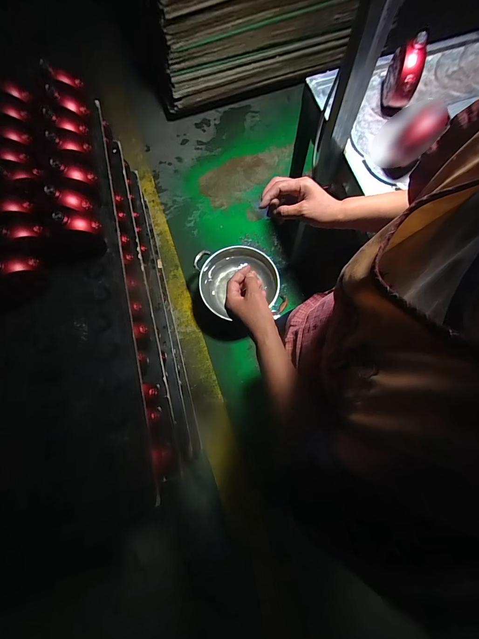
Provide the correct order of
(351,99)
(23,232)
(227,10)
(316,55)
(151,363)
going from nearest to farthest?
(351,99)
(23,232)
(151,363)
(227,10)
(316,55)

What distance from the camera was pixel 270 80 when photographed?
5.586 ft

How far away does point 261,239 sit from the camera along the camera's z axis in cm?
153.6

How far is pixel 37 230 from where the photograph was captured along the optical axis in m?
0.754

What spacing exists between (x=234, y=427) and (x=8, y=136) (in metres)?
1.221

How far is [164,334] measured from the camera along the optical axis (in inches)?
45.12

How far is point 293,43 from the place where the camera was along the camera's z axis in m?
1.564

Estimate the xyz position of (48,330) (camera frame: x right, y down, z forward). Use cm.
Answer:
(-49.6, 3.0, 78.3)

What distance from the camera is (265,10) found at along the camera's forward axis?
1414 millimetres

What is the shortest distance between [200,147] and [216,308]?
39.32 inches

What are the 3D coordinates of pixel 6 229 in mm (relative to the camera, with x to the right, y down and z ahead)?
(-548, -212, 709)

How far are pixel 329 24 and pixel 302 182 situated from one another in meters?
1.687

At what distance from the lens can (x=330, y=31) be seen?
1.546 m

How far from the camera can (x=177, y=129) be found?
177.6 centimetres

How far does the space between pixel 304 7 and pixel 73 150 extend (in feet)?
4.805

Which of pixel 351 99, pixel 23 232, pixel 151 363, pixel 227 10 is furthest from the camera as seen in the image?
pixel 227 10

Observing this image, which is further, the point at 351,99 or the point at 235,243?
the point at 235,243

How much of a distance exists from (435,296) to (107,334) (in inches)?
30.20

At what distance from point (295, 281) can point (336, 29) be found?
4.295ft

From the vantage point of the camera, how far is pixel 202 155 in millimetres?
1701

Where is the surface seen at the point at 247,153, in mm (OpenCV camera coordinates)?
(43, -934, 1702)

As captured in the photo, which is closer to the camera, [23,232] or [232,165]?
[23,232]

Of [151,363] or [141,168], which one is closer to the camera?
[151,363]
